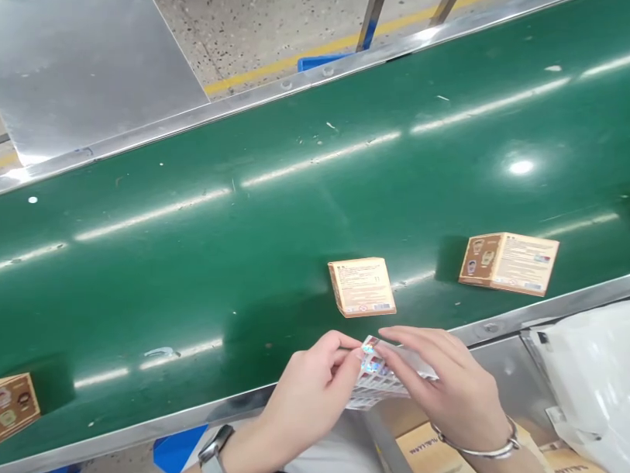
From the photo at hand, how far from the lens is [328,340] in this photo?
237mm

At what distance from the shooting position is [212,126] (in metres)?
0.439

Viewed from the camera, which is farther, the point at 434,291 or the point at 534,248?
the point at 434,291

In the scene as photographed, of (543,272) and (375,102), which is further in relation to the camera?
(375,102)

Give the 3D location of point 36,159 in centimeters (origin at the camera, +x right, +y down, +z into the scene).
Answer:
(-53.5, -19.7, 40.8)

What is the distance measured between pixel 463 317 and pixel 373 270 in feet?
0.673

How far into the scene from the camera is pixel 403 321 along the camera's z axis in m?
0.419

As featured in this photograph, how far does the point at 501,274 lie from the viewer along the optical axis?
0.371 meters

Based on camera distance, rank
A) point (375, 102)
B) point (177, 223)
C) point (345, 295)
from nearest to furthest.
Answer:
1. point (345, 295)
2. point (177, 223)
3. point (375, 102)

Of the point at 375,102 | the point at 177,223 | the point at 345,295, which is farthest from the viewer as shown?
the point at 375,102

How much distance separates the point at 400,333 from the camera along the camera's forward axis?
0.817ft

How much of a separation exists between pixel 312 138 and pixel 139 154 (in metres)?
0.323

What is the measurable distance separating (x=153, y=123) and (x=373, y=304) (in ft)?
1.848

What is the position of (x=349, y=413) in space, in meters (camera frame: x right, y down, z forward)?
(0.063, 0.434, 0.434)

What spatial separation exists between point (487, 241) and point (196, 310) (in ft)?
1.608

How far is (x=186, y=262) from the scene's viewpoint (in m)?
0.401

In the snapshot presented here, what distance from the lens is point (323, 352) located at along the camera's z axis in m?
0.220

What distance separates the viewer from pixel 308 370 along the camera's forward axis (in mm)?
207

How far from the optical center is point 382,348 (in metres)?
0.248

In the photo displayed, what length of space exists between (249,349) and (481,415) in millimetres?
315

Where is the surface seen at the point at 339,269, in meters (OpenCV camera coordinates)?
(0.033, 0.063, 0.353)

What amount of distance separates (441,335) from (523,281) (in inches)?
8.22
